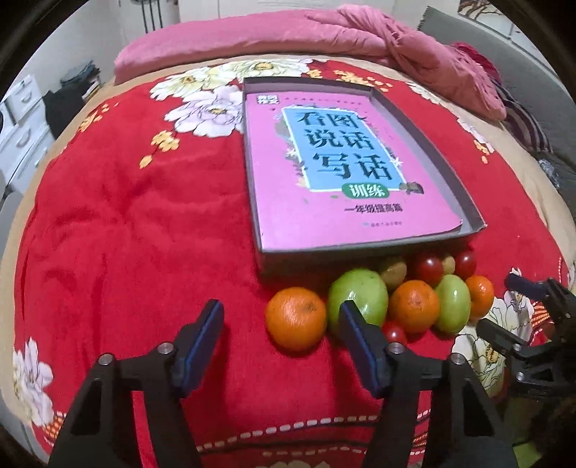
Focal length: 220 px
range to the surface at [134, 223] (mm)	170
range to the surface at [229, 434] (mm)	101
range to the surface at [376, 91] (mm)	292
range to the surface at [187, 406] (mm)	107
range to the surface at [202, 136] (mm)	225
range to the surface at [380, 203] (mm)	195
